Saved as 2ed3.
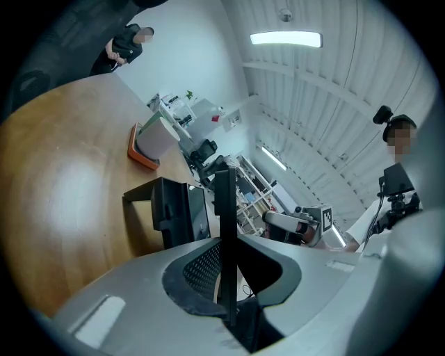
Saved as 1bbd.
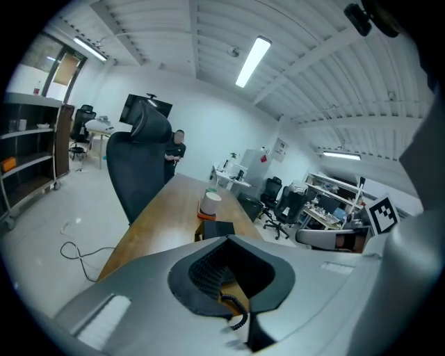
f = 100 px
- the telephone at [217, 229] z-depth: 1.0 ft
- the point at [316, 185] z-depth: 10.1 ft
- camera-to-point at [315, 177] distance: 9.9 ft
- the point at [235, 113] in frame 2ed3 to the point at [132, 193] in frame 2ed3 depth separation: 7.8 ft
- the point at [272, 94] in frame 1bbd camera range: 6.2 ft
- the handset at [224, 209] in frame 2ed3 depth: 0.3 ft
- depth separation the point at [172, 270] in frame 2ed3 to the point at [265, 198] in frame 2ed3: 10.3 ft
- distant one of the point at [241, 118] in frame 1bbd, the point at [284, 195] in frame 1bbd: the point at [241, 118] in frame 1bbd
